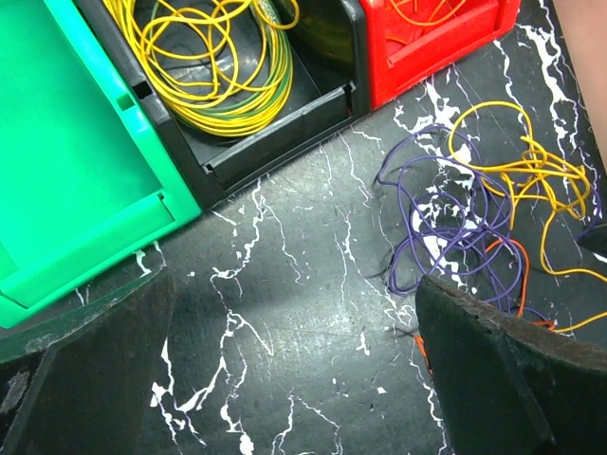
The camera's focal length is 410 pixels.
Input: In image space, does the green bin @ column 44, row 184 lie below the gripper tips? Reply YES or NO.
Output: NO
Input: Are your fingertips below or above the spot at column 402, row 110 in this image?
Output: below
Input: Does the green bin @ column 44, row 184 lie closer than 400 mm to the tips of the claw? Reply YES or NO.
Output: YES
